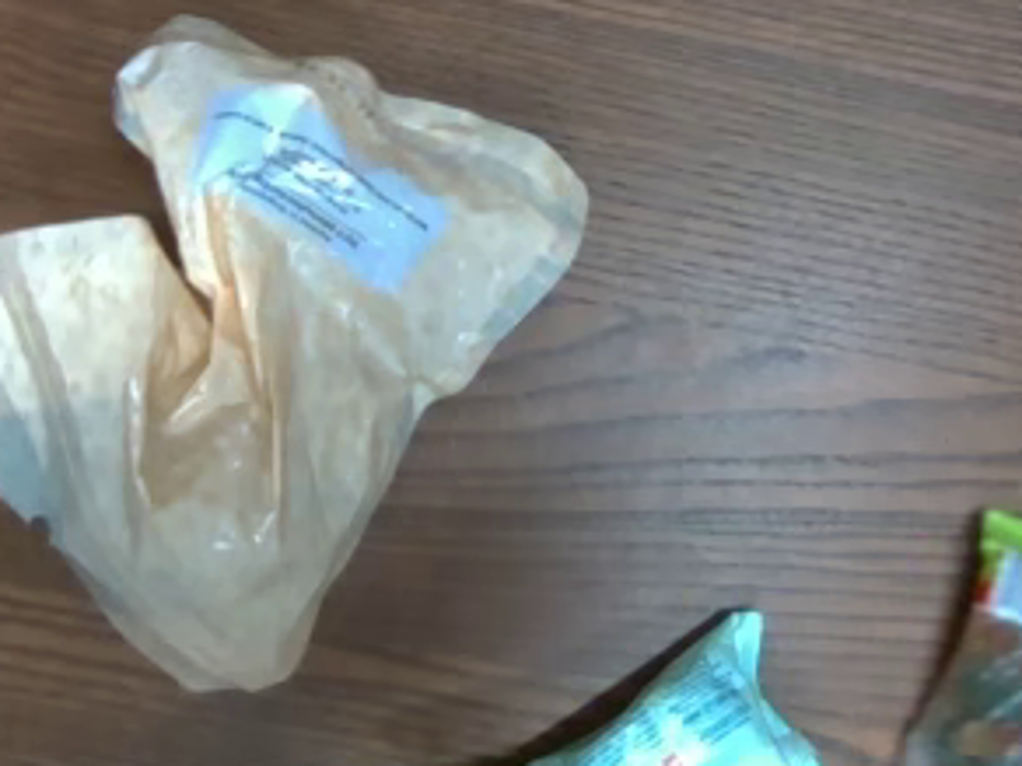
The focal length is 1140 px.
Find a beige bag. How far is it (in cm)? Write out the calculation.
Location: (194, 407)
Endpoints: (58, 543), (373, 81)
Size in the image = sqrt((373 - 58)**2 + (543 - 81)**2) = 559 px
Physical size ~ 15.9 cm
Distance = focal length * physical size / size in the image = 1140 * 15.9 / 559 = 32.4 cm
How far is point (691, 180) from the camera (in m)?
0.369
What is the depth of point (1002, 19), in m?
0.372
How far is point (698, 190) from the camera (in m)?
0.369
